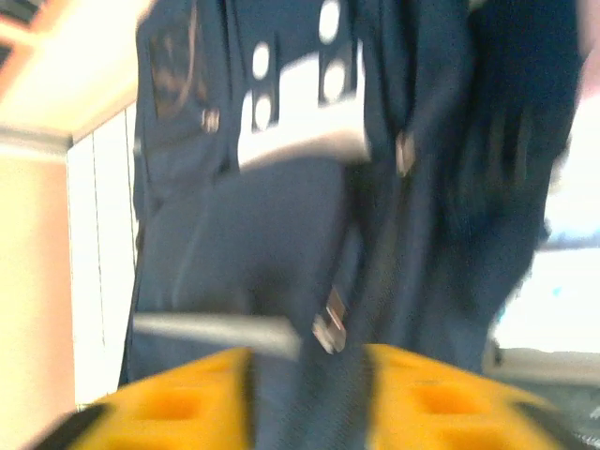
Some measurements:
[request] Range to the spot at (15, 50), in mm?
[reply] About 402 mm from the camera.
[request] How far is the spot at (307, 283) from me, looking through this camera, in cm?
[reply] Around 20.2 cm.
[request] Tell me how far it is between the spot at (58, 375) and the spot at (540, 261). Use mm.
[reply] Estimated: 675 mm.
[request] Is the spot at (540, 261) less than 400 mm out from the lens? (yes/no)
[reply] yes
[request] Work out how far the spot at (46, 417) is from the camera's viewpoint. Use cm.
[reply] 56.5 cm, roughly.
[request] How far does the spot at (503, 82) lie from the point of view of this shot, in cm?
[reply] Close to 18.3 cm.
